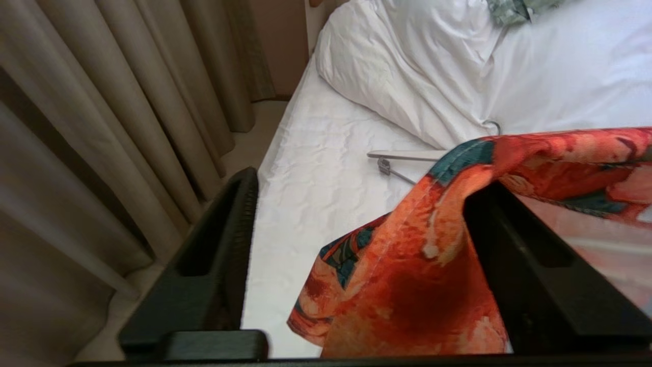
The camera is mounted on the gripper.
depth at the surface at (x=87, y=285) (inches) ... 46.6
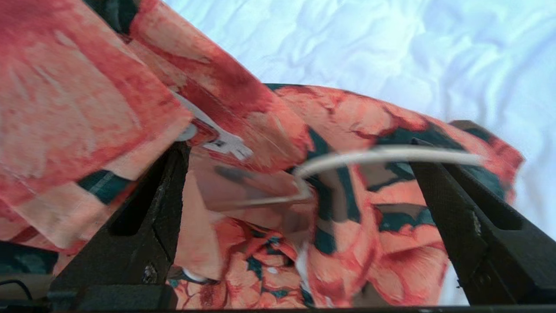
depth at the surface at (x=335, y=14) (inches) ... 17.3
